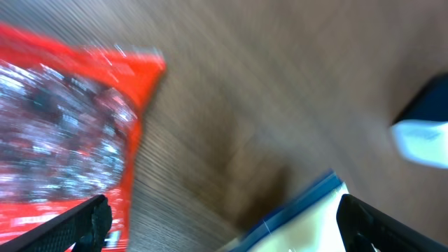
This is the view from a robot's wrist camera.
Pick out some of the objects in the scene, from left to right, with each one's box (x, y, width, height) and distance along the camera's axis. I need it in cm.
1. red plastic packet: [0, 24, 165, 227]; 13.6 cm
2. black and white object: [391, 74, 57, 95]; 26.4 cm

